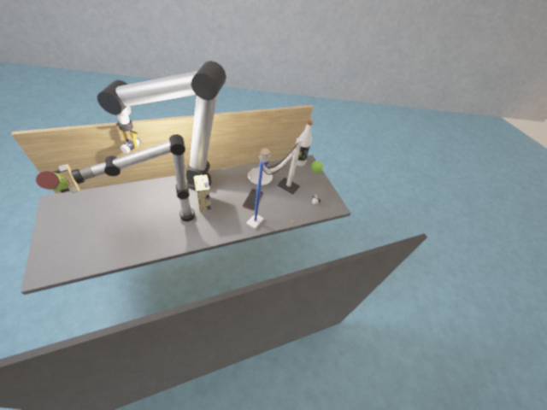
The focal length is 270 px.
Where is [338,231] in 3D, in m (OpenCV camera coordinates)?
(0.593, 0.244, 2.455)

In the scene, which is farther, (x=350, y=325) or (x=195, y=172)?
(x=350, y=325)

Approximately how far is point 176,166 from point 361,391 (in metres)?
1.724

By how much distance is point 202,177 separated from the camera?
4.394 feet

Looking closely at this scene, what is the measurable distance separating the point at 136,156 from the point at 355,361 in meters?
1.783

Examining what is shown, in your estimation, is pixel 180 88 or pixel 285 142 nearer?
pixel 180 88

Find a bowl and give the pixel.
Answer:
(255, 174)

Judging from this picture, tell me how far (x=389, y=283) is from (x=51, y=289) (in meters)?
2.470

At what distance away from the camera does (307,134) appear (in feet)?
5.131

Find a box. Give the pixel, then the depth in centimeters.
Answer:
[202,193], 130.6 centimeters

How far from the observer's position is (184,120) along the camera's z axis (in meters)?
1.468

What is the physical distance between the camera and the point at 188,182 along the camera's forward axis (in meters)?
1.475

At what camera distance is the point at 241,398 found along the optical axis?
1588 mm

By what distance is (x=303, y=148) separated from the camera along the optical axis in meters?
1.618

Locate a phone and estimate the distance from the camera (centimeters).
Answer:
[250, 200], 148.2 centimeters

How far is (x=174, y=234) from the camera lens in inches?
51.13

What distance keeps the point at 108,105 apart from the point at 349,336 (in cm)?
196.3

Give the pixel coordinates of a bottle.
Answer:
[305, 144]

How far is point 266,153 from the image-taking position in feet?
5.160

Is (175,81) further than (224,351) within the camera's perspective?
No

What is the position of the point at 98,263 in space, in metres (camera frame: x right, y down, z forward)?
(-0.751, 0.252, 1.163)
